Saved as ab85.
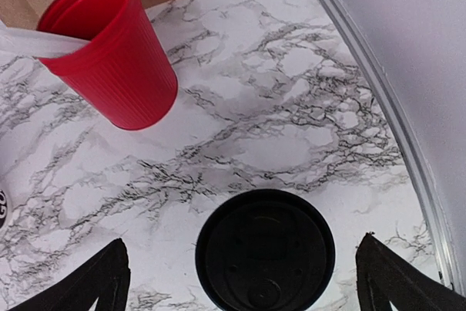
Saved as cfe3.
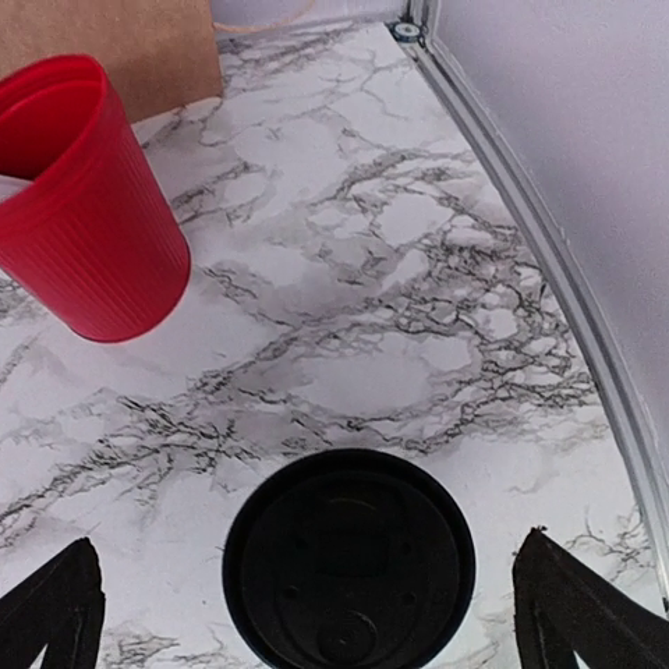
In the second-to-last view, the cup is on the left.
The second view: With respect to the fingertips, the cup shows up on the left side of the frame.
